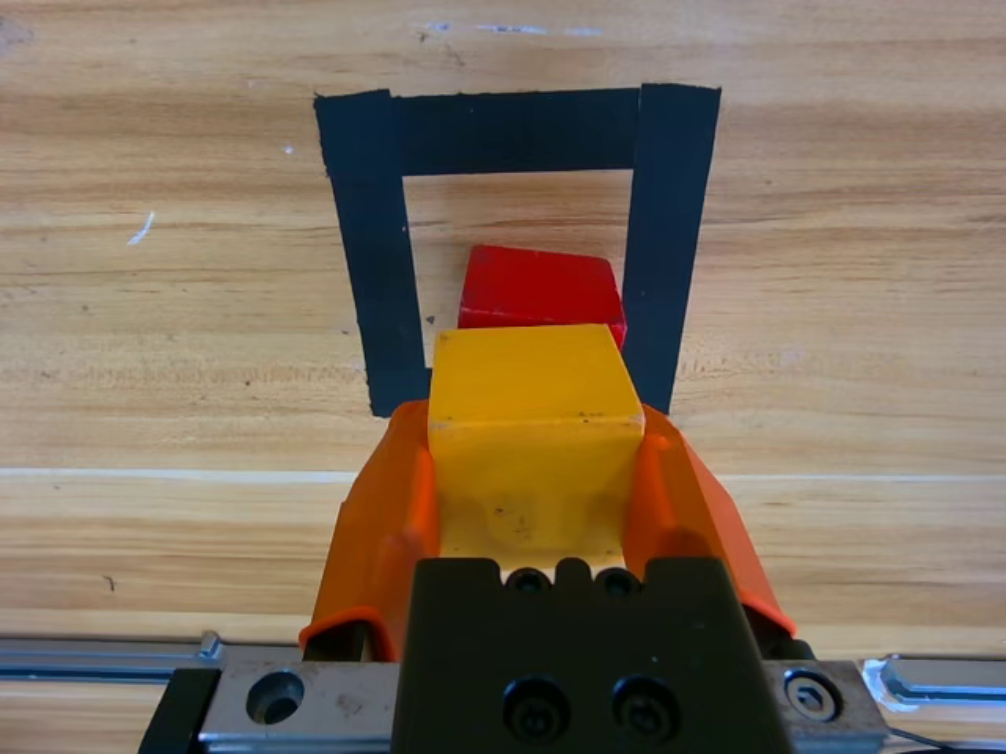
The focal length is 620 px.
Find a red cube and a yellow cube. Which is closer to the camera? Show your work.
Red cube: pixel (514, 286), depth ~ 15.7 cm
Yellow cube: pixel (536, 412), depth ~ 11.9 cm
Depths: 11.9 < 15.7
Closer: yellow cube
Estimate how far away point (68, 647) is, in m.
0.302
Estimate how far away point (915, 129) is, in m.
0.154
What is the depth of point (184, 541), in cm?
26.0
